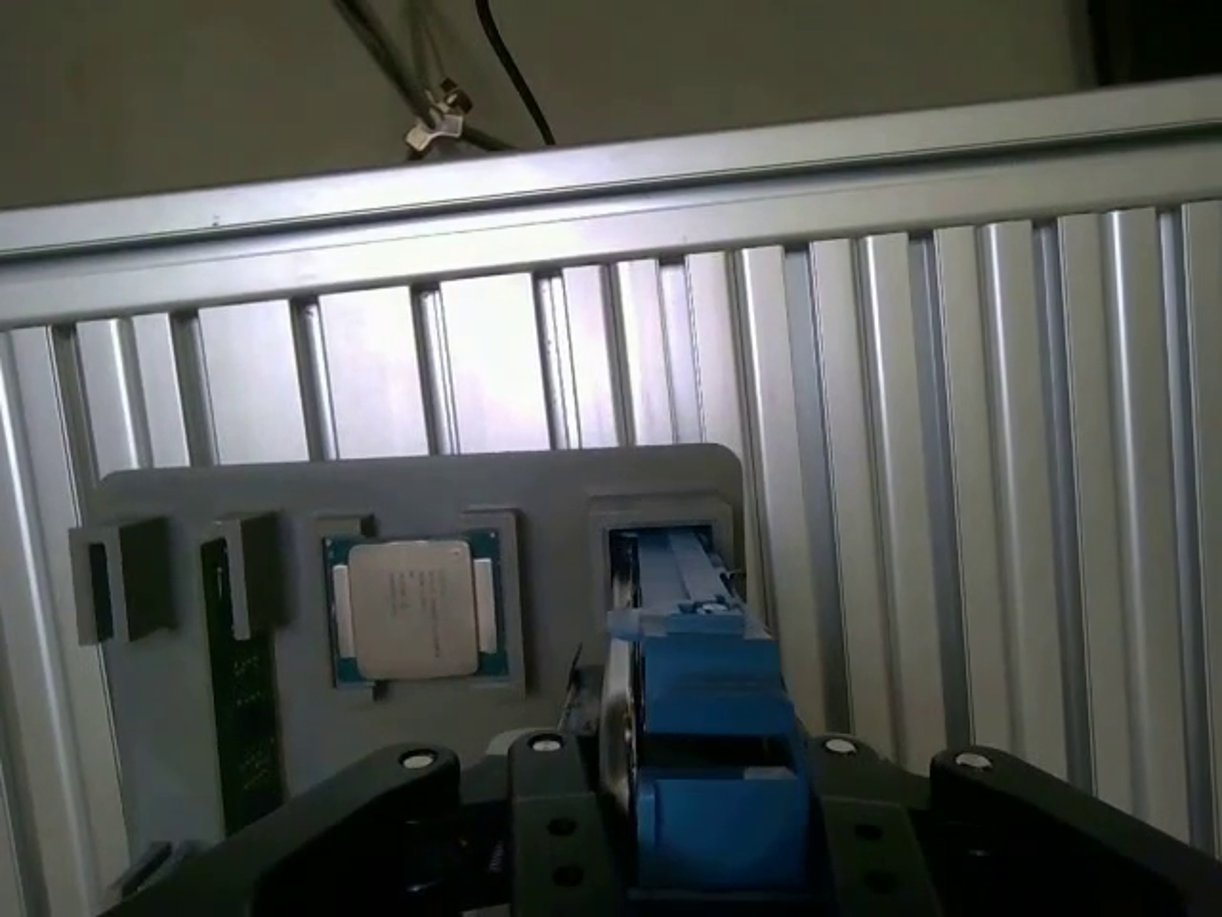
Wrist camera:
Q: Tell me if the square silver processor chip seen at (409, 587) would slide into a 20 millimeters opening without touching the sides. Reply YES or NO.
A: NO
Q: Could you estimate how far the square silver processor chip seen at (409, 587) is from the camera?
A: The square silver processor chip seen at (409, 587) is at a depth of 233 millimeters.
